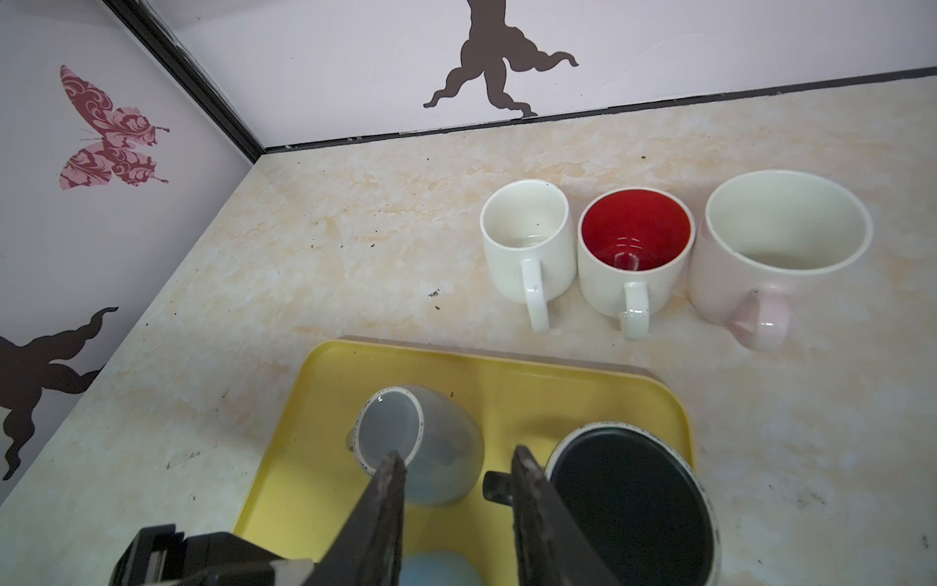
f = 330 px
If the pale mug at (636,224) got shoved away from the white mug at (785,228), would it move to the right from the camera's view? No.
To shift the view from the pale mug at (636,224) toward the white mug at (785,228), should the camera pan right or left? Right.
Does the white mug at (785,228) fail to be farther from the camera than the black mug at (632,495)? No.
